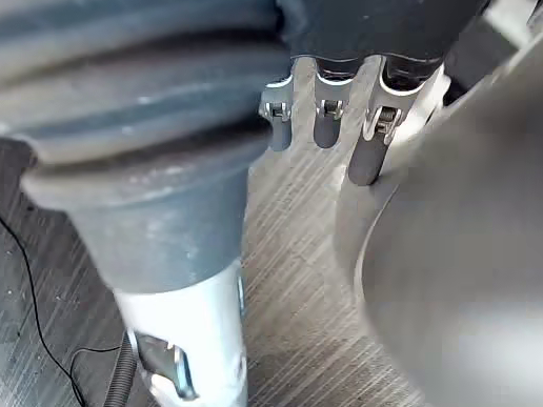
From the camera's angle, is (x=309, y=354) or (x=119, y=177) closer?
(x=119, y=177)

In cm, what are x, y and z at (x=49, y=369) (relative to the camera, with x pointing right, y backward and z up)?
(-69.4, -95.2, -52.2)

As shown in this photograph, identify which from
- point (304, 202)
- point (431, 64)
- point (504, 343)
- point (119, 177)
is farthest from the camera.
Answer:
point (304, 202)

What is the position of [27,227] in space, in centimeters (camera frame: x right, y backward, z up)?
(-66.2, -81.7, -6.6)

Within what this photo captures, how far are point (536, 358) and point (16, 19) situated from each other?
0.687 ft

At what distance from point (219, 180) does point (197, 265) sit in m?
0.017

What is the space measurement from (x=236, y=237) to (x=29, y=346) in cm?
123.8

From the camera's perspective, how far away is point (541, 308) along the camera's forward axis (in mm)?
149

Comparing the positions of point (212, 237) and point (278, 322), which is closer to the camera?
point (212, 237)

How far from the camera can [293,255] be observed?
616mm

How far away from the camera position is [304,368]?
0.678 metres

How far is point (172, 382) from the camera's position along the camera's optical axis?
66mm

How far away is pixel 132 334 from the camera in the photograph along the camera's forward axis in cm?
6.5

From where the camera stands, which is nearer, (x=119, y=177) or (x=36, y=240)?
(x=119, y=177)

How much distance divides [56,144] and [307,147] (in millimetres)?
525

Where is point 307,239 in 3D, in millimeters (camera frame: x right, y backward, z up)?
(67, -602, -67)

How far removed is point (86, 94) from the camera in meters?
0.042

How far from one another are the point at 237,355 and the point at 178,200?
0.139 ft

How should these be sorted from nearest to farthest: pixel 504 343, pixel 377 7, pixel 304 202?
pixel 377 7 < pixel 504 343 < pixel 304 202

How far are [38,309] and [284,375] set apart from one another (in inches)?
29.02

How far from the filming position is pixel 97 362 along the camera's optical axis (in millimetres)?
845

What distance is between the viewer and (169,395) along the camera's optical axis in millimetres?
67

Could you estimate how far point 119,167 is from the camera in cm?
4.7
